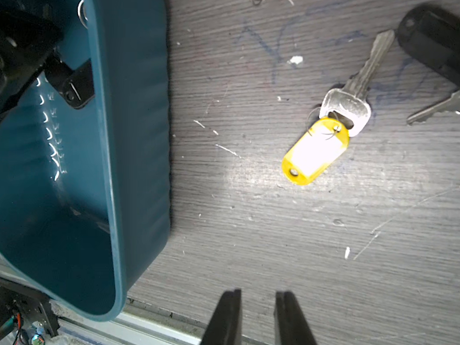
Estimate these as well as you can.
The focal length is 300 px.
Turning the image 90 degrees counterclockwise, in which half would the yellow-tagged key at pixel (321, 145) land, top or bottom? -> top
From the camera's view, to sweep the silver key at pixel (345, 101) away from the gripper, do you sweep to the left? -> no
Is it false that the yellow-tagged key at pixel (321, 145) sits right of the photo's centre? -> no
